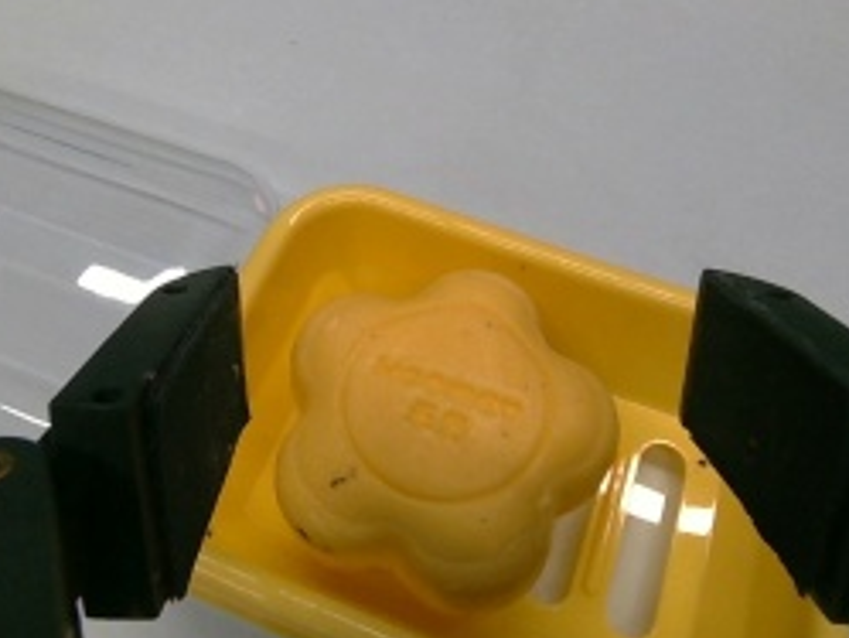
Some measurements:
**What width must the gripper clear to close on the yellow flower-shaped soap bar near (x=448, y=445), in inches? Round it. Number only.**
2

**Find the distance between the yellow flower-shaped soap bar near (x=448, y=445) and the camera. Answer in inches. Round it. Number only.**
5

